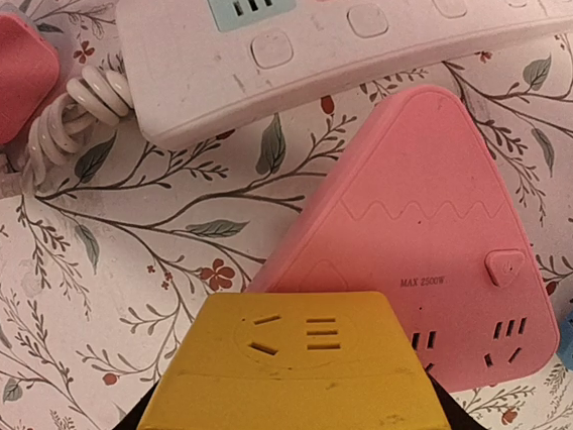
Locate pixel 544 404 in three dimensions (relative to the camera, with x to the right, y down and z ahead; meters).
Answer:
(0.160, 0.119, 0.150)

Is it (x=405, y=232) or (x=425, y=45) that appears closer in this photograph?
(x=405, y=232)

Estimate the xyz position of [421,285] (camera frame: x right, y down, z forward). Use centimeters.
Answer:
(4.4, 2.3, 10.5)

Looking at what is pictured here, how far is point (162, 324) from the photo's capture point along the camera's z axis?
0.157 meters

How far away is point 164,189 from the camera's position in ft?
0.514

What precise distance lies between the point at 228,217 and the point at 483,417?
0.181m

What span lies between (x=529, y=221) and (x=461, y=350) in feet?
0.292

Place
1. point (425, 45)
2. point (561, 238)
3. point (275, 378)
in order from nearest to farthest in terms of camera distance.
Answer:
point (275, 378) < point (425, 45) < point (561, 238)

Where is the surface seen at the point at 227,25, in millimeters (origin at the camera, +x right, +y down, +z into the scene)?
(-24, -77, 124)

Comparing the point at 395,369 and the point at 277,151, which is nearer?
the point at 395,369

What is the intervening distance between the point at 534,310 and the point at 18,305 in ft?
0.873

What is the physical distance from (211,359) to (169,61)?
11.4 cm

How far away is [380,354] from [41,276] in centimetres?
18.4

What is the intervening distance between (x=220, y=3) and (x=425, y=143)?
0.331 feet

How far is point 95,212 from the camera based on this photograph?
15.8cm

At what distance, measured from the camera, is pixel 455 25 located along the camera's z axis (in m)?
0.121

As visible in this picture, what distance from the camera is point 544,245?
0.149 m

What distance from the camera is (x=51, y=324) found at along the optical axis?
0.526ft

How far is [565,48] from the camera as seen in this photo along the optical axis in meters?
0.146

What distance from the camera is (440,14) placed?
0.398 feet

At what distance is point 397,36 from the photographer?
12.2 cm

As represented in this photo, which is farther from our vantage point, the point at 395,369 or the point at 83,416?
the point at 83,416

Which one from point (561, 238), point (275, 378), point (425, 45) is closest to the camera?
point (275, 378)
